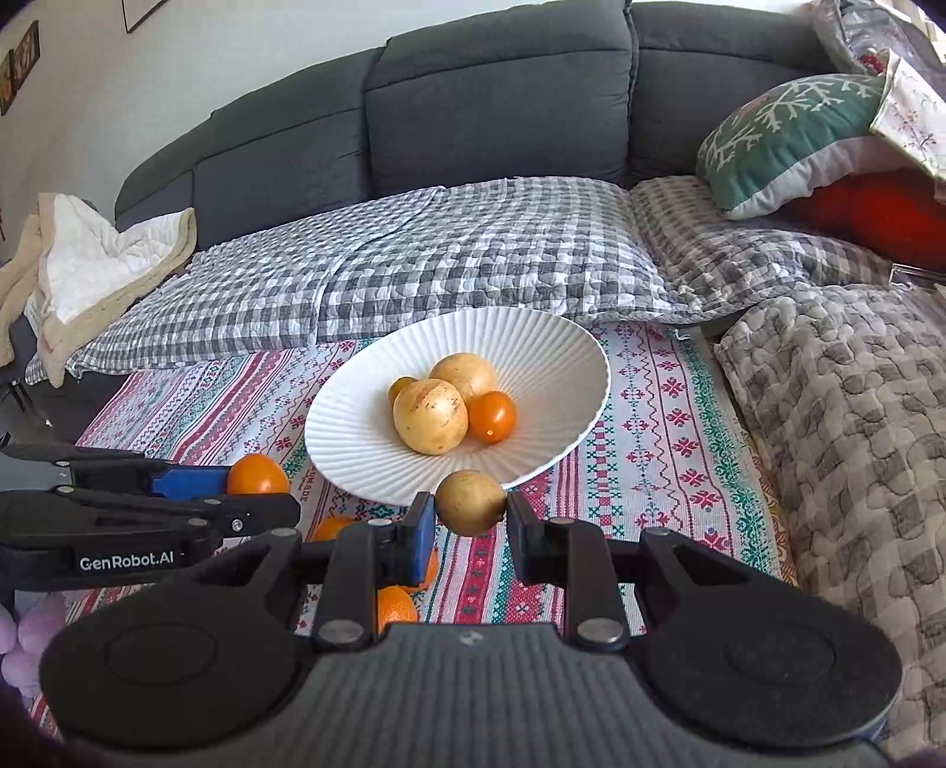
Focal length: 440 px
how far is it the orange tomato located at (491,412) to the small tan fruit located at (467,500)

approx. 147 mm

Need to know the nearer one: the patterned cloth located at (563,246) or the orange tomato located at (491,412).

the orange tomato

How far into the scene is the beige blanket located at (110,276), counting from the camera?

approx. 926 mm

